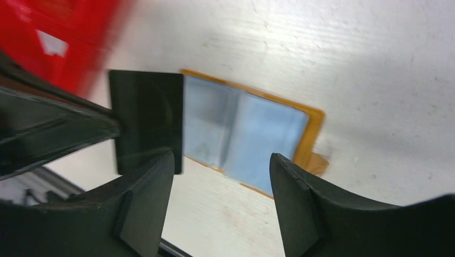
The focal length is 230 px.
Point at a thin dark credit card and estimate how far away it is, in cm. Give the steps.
Pixel: (147, 120)
Edges: (120, 122), (182, 122)
Size in pixels = 182 - 120 = 62 px
True size ~ 4.5 cm
Depth = focal length * true size / size in pixels = 230 * 4.5 / 62 = 16.7 cm
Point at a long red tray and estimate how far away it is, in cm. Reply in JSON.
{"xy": [70, 37], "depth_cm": 26.6}
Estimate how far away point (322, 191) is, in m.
0.08
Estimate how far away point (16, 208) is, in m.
0.04
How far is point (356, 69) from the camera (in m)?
0.19
